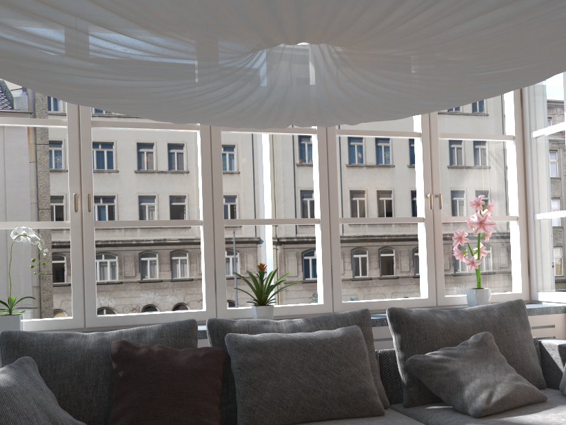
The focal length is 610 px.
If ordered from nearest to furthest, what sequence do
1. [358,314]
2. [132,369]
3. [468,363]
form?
1. [132,369]
2. [468,363]
3. [358,314]

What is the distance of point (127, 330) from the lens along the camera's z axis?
2704 mm

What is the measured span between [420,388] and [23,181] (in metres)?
59.1

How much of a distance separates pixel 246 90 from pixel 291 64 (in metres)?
0.10

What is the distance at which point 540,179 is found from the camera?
1154 inches

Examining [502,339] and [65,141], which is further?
[65,141]

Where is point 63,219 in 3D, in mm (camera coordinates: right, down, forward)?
(-20524, 651, 57640)

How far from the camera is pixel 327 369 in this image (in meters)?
2.64

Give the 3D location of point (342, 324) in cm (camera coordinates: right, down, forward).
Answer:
(29, 54, 292)

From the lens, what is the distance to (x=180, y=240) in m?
57.6

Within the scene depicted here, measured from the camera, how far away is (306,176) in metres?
54.6

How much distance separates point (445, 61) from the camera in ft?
3.36

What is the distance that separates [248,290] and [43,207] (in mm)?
20183

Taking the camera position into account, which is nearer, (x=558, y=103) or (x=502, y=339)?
(x=502, y=339)

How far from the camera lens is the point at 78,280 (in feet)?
10.4

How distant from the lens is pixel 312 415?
254 centimetres

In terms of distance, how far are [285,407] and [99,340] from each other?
0.85 metres

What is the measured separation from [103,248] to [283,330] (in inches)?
2257

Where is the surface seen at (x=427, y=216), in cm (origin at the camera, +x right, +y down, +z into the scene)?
(90, 2, 377)

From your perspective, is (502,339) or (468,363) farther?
(502,339)

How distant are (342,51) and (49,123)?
248 cm

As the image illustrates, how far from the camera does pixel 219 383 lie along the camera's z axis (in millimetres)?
2543

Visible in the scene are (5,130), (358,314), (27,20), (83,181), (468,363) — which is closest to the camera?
(27,20)
